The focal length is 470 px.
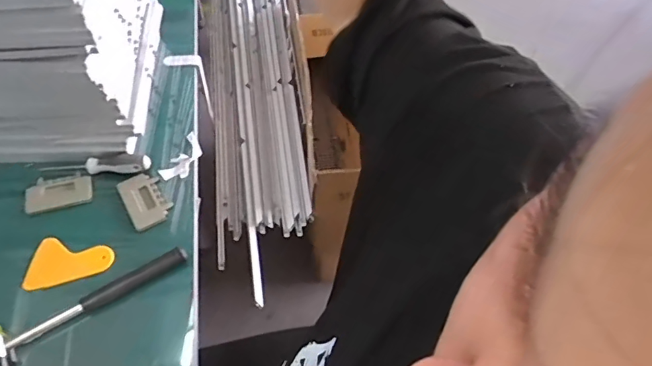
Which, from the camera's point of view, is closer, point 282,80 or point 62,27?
point 62,27

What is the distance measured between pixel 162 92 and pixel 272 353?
484mm

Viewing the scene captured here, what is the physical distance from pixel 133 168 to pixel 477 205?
503 millimetres

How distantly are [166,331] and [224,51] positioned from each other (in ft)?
2.21

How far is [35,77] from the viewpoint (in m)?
0.58

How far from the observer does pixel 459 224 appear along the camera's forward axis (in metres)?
0.39

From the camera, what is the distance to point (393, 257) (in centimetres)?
42.1

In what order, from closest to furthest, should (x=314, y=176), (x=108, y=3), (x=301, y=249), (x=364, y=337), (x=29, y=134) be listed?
1. (x=364, y=337)
2. (x=108, y=3)
3. (x=29, y=134)
4. (x=314, y=176)
5. (x=301, y=249)

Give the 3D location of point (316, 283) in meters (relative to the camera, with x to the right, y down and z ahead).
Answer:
(-0.028, 0.293, 1.358)

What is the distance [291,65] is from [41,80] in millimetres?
557

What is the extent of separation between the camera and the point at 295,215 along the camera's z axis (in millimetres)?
849

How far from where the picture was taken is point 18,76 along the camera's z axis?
57.6 centimetres

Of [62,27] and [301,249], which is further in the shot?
[301,249]

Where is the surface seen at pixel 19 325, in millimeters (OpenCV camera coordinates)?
(-615, 286, 939)

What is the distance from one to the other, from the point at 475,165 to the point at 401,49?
101 mm

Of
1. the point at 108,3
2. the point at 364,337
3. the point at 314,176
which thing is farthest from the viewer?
the point at 314,176

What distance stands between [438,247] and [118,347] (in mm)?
921

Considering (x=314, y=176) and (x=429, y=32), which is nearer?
(x=429, y=32)

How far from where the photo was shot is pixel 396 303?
430 millimetres

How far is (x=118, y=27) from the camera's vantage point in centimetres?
60.7

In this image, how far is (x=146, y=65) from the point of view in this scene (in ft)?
2.36

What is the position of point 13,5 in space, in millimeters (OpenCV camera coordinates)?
(-301, -171, 451)

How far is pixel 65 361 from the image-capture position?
994 millimetres
